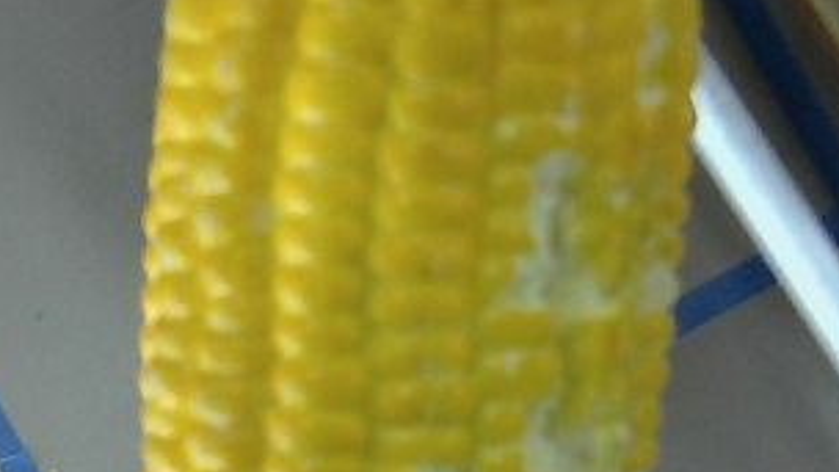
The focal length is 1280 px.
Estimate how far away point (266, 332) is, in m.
0.102
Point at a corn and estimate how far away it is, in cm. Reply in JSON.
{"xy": [420, 169], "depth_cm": 9.7}
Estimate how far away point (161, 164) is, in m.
0.107
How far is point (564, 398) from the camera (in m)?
0.102
